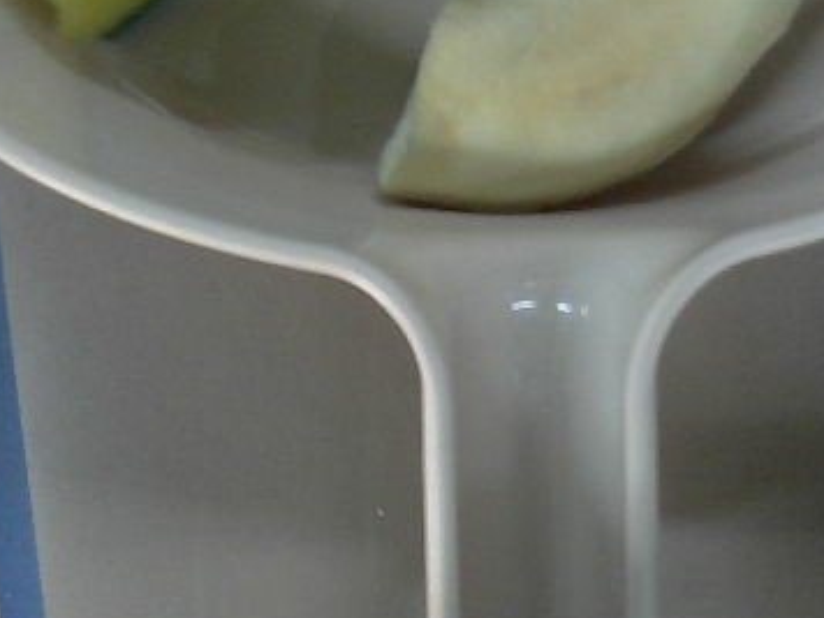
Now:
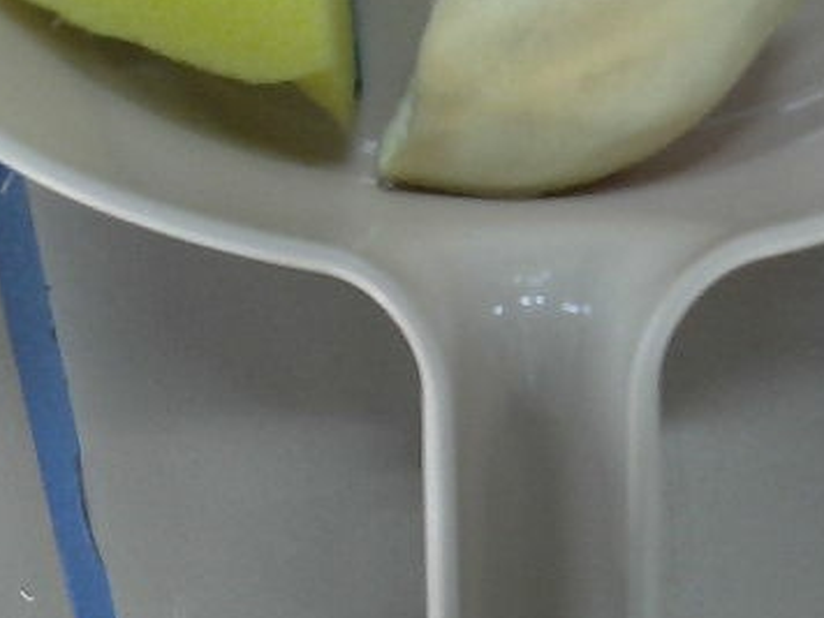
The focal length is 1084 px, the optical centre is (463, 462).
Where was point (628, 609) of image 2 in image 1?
moved
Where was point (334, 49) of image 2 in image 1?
out of view
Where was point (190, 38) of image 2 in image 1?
out of view
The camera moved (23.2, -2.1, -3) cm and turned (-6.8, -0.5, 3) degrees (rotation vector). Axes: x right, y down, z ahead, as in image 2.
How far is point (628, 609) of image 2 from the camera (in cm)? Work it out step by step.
In image 1: it moved, so can't triangulate
Depth by eye: about 14.1 cm
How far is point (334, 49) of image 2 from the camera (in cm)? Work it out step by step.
In image 1: out of view, so can't triangulate
Depth by eye: about 16.6 cm
